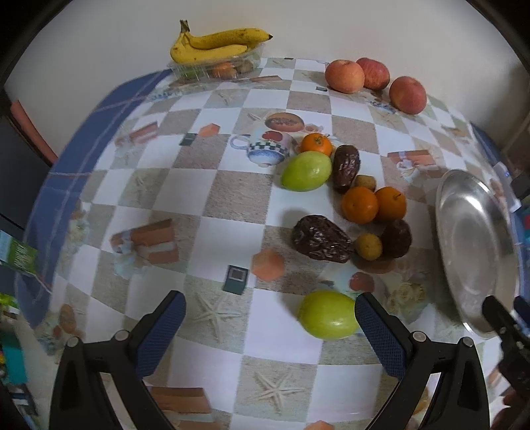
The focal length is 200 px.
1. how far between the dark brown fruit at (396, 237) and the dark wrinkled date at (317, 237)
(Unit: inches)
2.9 inches.
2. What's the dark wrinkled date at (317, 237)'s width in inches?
1.4 inches.
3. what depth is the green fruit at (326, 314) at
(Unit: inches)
5.1 inches.
